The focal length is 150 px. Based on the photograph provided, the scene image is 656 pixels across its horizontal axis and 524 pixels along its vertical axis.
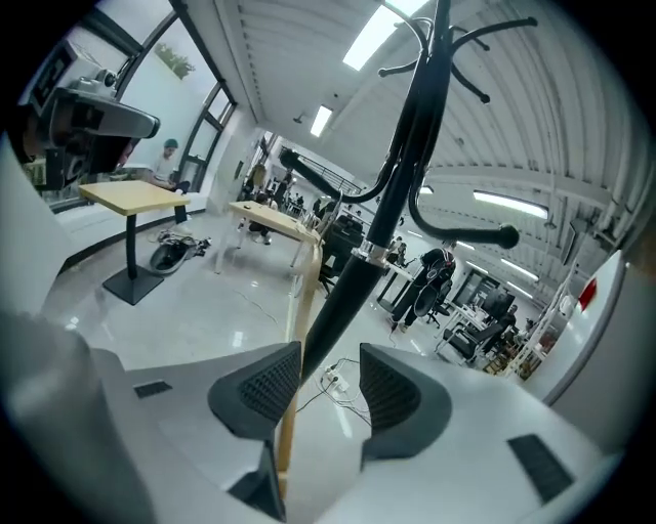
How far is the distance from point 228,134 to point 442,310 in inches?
236.59

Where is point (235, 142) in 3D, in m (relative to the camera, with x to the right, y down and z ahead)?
(-1.850, -2.407, 2.326)

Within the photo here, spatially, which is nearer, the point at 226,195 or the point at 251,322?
the point at 251,322

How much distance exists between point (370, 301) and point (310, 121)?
376.1 cm

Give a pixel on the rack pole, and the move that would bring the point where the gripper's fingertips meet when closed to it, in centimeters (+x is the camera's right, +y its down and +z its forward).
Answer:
(358, 276), offset (4.4, -3.6, 8.3)

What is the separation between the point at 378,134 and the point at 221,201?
3222mm

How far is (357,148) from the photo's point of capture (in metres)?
2.895

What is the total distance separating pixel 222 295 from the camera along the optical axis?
1.145 m

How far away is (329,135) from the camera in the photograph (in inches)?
108.34

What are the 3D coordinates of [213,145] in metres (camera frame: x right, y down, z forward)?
(-2.259, -2.327, 2.179)

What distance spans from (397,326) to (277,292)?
6.433 feet

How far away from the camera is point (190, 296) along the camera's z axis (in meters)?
0.936

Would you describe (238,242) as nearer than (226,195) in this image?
Yes

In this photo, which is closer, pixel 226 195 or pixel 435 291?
pixel 435 291

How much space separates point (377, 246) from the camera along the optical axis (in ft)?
0.595

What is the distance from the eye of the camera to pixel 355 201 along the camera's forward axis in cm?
16.7

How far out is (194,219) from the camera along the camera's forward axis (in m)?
2.036

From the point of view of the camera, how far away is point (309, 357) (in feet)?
0.767
